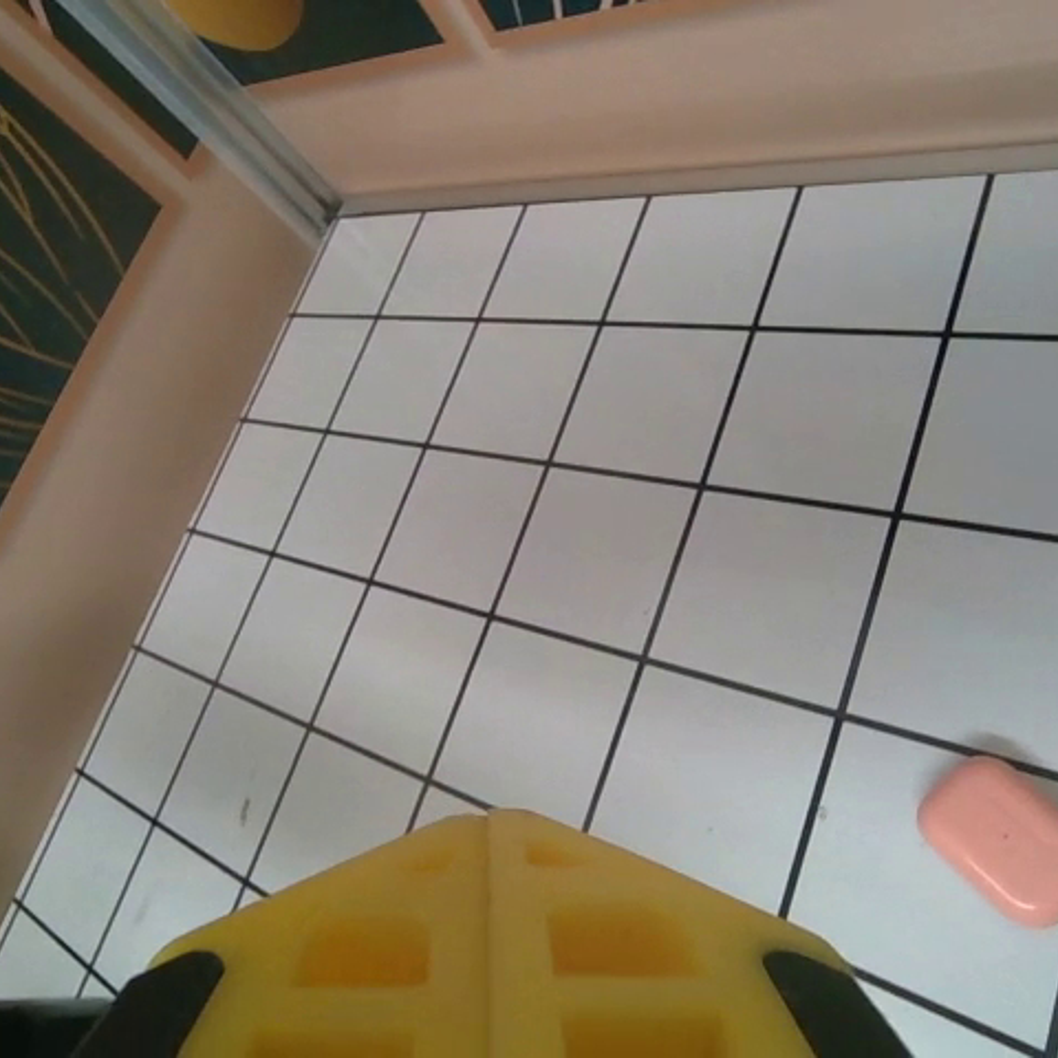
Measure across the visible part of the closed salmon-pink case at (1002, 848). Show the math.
True size ≈ 4.6 cm
Endpoints: (969, 882), (1055, 797)
Size in pixels = √((1055 - 969)² + (882 - 797)²) = 121 px
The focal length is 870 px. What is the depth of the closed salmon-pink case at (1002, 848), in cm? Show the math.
Depth = focal length × true size / size in pixels = 870 × 4.6 / 121 = 33.1 cm
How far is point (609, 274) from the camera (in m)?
0.57
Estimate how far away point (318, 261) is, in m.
0.75
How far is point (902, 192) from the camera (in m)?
0.48
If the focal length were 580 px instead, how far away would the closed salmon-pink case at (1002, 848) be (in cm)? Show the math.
Depth = focal length × true size / size in pixels = 580 × 4.6 / 121 = 22.0 cm
